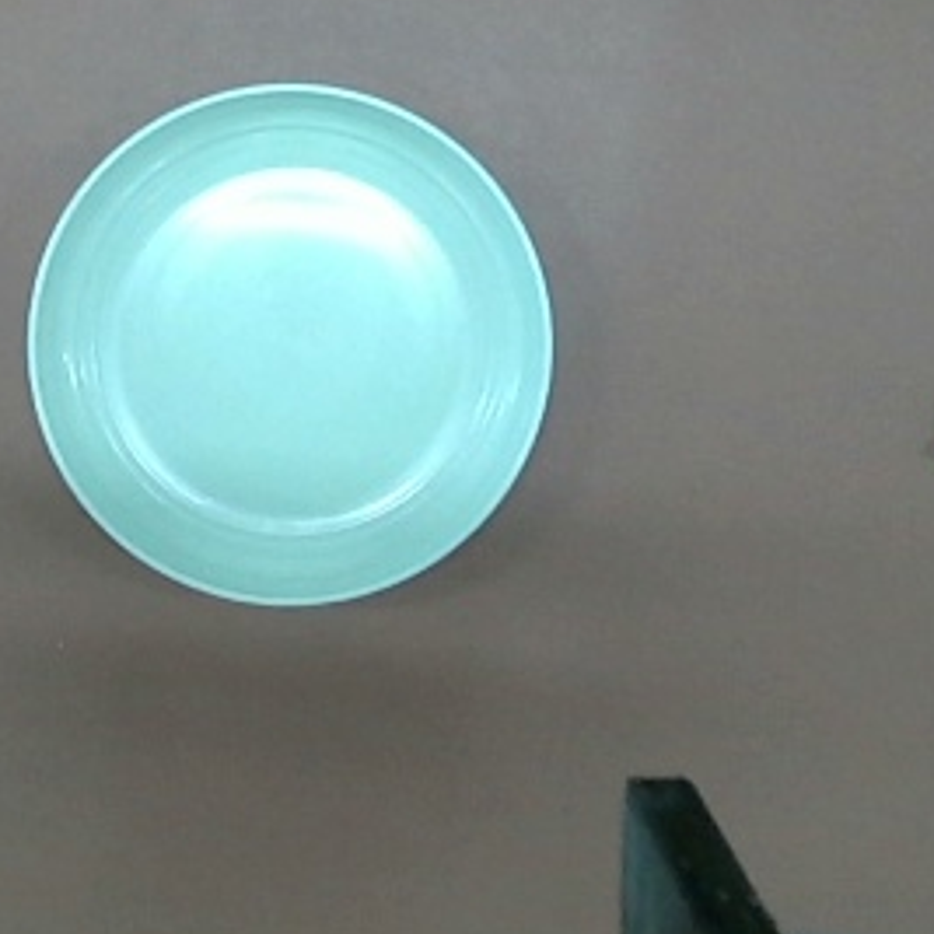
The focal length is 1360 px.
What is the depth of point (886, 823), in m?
0.539
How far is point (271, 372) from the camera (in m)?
0.530
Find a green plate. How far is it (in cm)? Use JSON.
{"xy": [288, 313], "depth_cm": 52.9}
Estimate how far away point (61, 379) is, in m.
0.517
